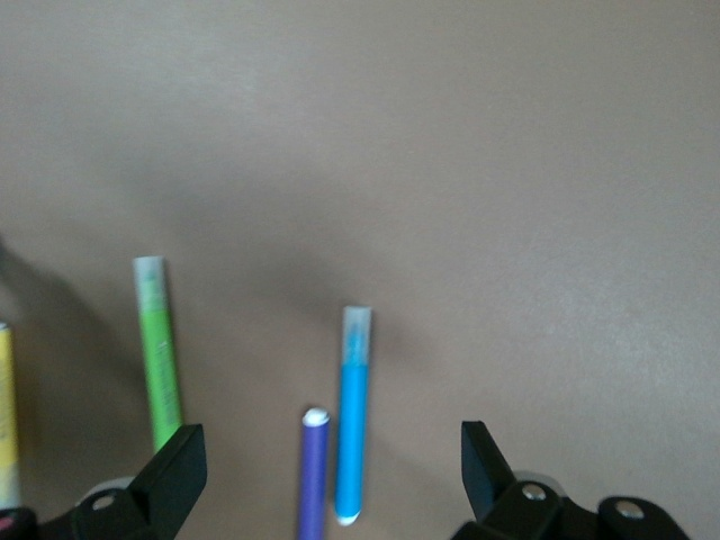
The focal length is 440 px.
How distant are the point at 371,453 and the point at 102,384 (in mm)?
182

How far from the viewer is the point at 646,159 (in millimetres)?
241

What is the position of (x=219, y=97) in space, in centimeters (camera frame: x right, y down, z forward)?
(-8.8, -10.8, 26.7)

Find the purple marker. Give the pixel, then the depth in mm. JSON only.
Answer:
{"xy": [313, 471], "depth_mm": 260}

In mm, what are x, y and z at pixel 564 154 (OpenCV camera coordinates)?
(114, -67, 246)

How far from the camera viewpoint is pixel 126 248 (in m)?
0.278

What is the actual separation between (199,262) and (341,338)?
101 millimetres

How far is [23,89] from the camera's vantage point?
0.925 ft

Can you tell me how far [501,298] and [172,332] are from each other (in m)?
0.205

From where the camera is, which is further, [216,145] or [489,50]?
[216,145]

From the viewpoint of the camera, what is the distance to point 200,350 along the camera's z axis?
0.906ft

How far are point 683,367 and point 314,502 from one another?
0.228 m

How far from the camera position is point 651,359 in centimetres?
24.6

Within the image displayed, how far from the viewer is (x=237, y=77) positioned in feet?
0.871

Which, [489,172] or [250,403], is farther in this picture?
[250,403]

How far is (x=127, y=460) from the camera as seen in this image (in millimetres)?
286

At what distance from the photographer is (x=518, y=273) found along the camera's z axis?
252 mm

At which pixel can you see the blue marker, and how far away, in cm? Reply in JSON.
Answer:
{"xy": [352, 432], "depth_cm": 25.8}
